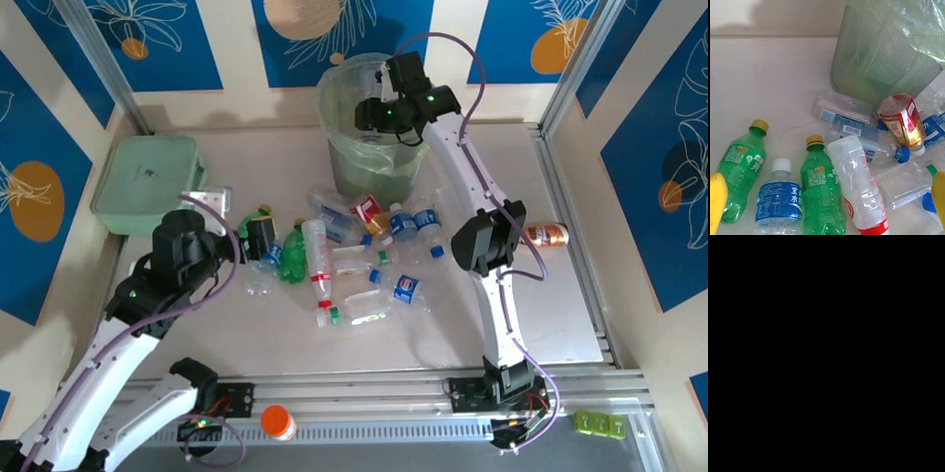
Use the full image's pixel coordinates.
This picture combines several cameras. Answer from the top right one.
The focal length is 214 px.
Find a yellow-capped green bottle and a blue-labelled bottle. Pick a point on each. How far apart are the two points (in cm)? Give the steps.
Yellow-capped green bottle: pixel (741, 172), depth ≈ 30.2 cm
Blue-labelled bottle: pixel (779, 200), depth ≈ 28.2 cm
Difference in the image plane ≈ 6.6 cm
Depth difference = 30.2 - 28.2 = 2.0 cm
Distance = √(difference in the image plane² + depth difference²) = √(6.6² + 2.0²) = 6.9 cm
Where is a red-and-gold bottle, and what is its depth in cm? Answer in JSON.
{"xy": [902, 121], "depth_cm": 36.8}
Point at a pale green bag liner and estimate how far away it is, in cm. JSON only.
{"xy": [933, 23], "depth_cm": 27.3}
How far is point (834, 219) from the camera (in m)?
0.294
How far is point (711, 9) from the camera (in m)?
0.519
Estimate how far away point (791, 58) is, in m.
0.551
